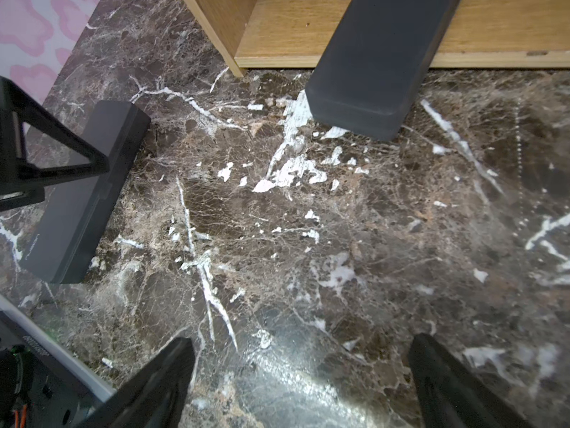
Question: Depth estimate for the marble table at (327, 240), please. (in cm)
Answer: 18.3 centimetres

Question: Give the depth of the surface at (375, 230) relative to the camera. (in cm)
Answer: 17.2 centimetres

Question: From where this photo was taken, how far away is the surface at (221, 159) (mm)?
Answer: 245 millimetres

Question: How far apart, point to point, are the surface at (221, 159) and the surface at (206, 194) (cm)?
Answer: 3.6 centimetres

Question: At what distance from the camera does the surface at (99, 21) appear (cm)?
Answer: 43.7 centimetres

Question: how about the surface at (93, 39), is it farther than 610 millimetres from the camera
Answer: no

